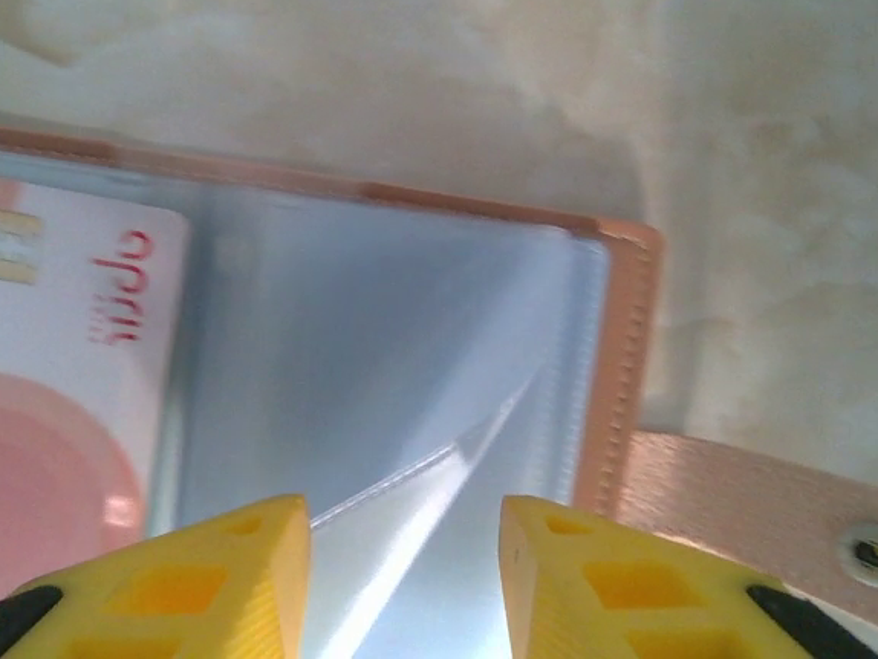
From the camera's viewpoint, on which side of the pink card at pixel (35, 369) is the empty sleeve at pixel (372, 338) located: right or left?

Right

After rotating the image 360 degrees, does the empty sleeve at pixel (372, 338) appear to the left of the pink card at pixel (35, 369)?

No

